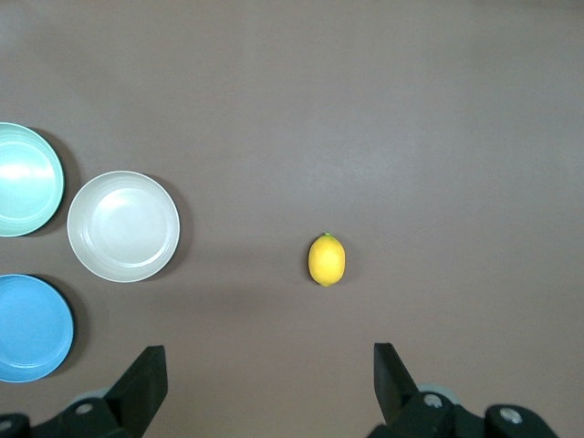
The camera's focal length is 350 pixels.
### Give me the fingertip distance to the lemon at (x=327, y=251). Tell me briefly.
Looks like 43.6 cm.

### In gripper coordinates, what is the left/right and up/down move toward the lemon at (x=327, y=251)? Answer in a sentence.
It's 7.0 cm right and 4.2 cm down in the gripper's frame.

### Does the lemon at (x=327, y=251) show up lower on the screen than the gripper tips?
No.

